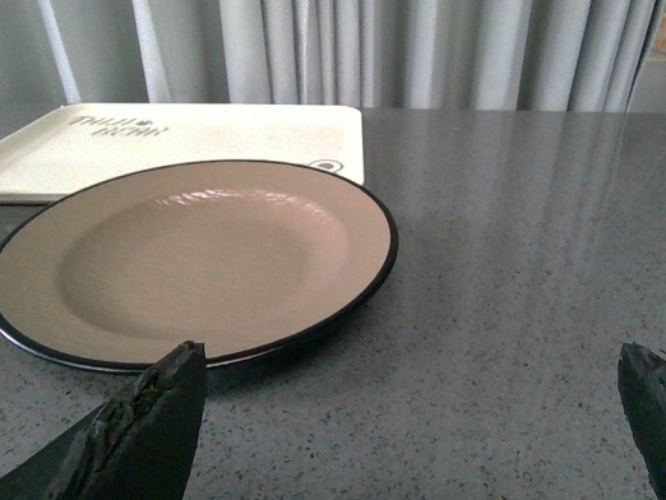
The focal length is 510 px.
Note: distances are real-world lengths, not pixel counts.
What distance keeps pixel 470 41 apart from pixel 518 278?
18.18 inches

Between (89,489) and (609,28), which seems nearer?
(89,489)

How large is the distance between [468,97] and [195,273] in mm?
545

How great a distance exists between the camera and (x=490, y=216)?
16.81 inches

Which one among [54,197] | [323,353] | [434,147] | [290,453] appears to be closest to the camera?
[290,453]

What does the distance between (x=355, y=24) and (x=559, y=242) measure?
410mm

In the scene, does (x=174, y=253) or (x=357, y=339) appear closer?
(x=357, y=339)

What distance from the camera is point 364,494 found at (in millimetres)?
210

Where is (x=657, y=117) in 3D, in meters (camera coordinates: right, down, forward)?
(0.450, -0.183, 0.672)

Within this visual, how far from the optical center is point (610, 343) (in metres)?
0.286

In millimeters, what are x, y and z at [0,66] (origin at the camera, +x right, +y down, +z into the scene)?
(-472, -261, 740)

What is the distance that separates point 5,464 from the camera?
8.97 inches

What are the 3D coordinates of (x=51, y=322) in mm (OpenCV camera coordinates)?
(-131, 34, 244)

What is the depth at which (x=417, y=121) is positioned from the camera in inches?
26.08

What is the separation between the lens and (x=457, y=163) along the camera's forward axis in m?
0.535

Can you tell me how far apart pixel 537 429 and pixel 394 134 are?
1.452 feet

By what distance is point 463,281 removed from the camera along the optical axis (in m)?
0.344

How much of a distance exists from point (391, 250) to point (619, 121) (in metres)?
0.544

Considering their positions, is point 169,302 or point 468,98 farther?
point 468,98

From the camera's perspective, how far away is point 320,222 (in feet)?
1.136

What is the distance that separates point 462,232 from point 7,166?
45.6cm

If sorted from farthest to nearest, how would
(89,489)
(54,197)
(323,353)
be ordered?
(54,197), (323,353), (89,489)

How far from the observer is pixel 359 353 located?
0.282 meters
